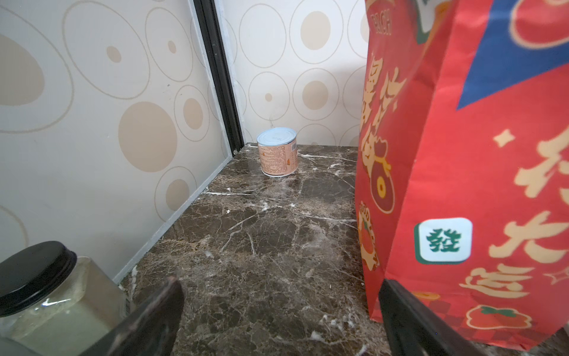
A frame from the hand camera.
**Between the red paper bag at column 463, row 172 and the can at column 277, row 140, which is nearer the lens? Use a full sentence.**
Out of the can at column 277, row 140 and the red paper bag at column 463, row 172, closest to the camera is the red paper bag.

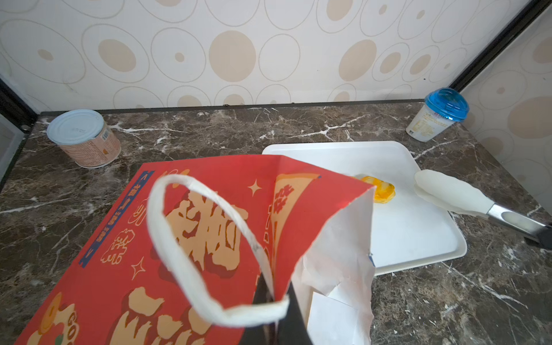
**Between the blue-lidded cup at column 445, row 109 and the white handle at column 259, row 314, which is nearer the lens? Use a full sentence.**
Out of the white handle at column 259, row 314 and the blue-lidded cup at column 445, row 109, closest to the camera is the white handle.

